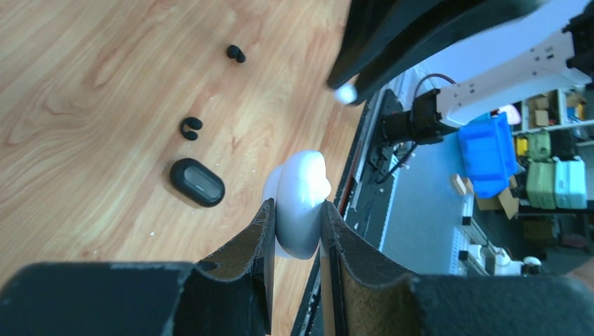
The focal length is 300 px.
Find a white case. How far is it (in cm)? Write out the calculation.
Position in the image: (570, 169)
Endpoints: (570, 161), (570, 208)
Apparent size = 208 - 161 = 47 px
Physical size ~ 55.0 cm
Depth = focal length * physical size / apparent size = 300 * 55.0 / 47 = 351.1 cm
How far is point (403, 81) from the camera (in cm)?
74.6
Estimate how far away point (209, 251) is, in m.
0.354
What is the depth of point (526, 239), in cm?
441.4
